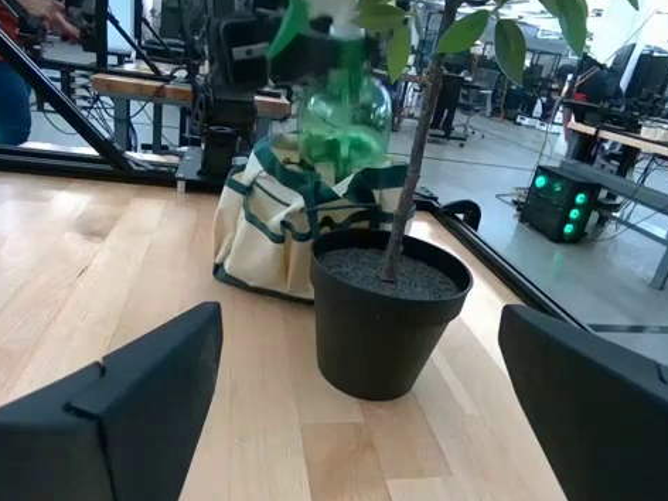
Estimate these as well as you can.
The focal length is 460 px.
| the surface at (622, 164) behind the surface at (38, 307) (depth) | 305.3 cm |
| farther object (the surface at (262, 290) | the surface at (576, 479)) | the surface at (262, 290) |
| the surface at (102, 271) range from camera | 44.0 cm |
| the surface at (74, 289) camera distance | 40.4 cm |
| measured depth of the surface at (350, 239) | 38.2 cm |
